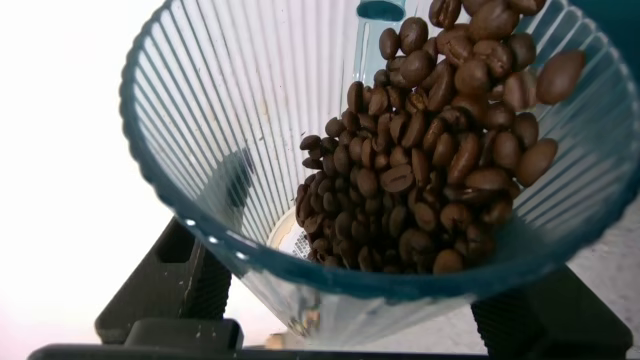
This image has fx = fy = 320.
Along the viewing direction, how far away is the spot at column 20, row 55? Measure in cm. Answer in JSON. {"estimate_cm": 35.1}
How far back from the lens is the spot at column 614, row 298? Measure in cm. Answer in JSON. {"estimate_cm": 19.3}
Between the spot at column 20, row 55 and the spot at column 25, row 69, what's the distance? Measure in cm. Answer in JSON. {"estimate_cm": 1.5}
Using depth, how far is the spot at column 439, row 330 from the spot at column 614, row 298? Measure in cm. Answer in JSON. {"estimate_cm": 18.6}
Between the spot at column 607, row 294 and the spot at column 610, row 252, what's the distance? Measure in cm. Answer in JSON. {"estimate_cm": 2.6}
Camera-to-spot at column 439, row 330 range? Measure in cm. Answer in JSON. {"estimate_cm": 34.8}
